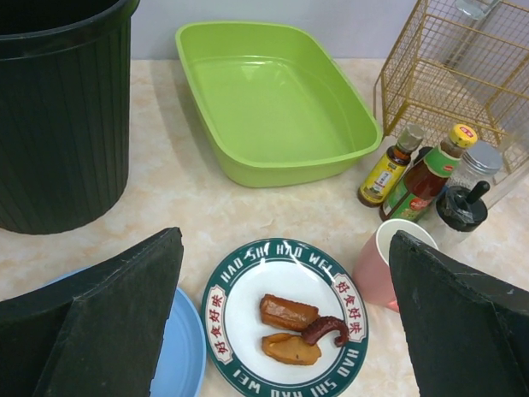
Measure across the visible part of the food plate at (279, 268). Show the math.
Real span ≈ 19.7 cm
Edge pixels: (202, 317), (366, 317)
Apparent span = 366 − 202 = 164 px
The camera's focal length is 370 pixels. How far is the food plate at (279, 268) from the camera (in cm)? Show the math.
Distance = focal length × real span ÷ apparent span = 370 × 19.7 ÷ 164 = 44.4 cm
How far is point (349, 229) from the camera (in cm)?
55.7
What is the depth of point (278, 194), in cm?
56.4
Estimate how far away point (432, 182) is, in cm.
49.6
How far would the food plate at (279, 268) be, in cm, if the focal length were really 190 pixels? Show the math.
Distance = focal length × real span ÷ apparent span = 190 × 19.7 ÷ 164 = 22.8 cm
